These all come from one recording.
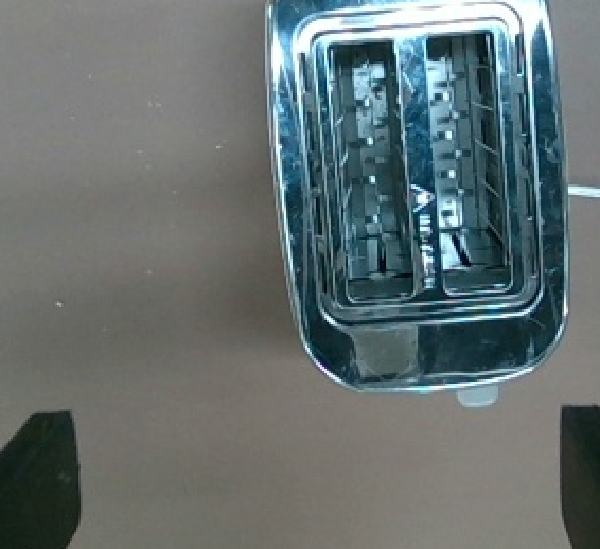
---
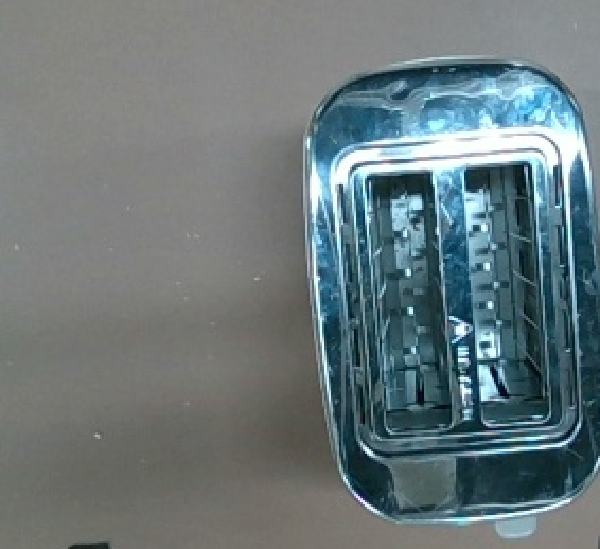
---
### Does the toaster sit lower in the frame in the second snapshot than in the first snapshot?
yes

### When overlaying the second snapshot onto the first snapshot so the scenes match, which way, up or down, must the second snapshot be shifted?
up

